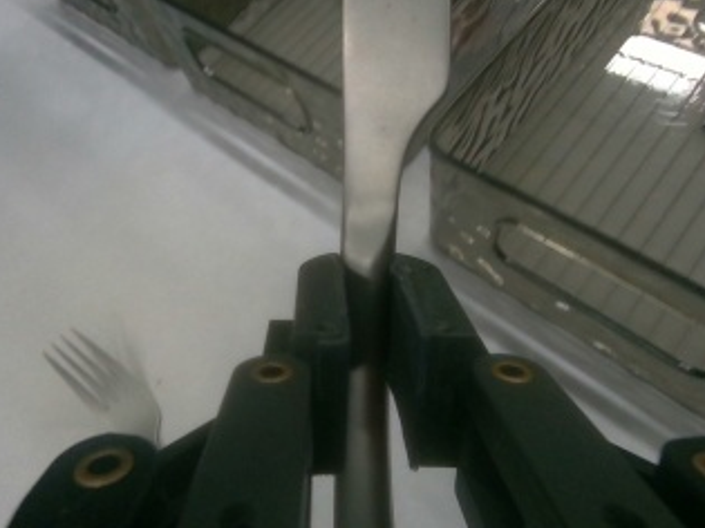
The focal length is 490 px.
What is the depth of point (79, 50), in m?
0.344
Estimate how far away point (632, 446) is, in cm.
18.7
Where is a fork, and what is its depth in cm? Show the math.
Pixel: (113, 390)
Edges: (92, 409), (126, 371)
Size in the image = sqrt((126 - 92)^2 + (409 - 371)^2) = 51 px
Physical size ≈ 2.4 cm
Depth = focal length * physical size / size in the image = 490 * 2.4 / 51 = 23.1 cm
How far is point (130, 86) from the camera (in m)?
0.320
